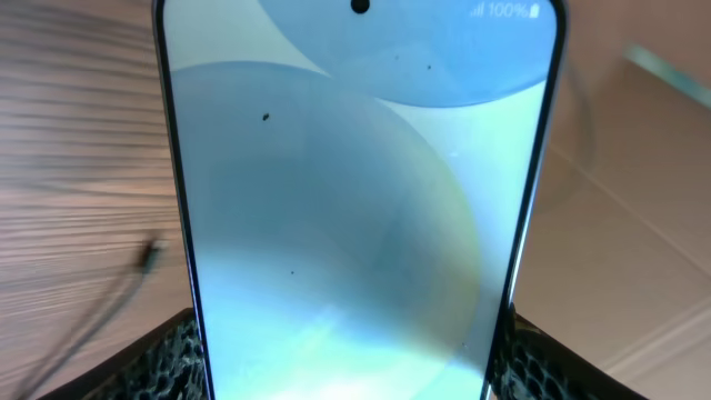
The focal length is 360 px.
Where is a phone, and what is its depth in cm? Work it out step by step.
Pixel: (359, 107)
Edges: (179, 200), (531, 200)
Size in pixels = 531 - 179 = 352 px
Actual size ~ 7.4 cm
Depth = focal length * actual size / size in pixels = 360 * 7.4 / 352 = 7.6 cm
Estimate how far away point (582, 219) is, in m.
0.755
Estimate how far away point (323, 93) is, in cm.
6.8
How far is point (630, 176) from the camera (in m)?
0.709
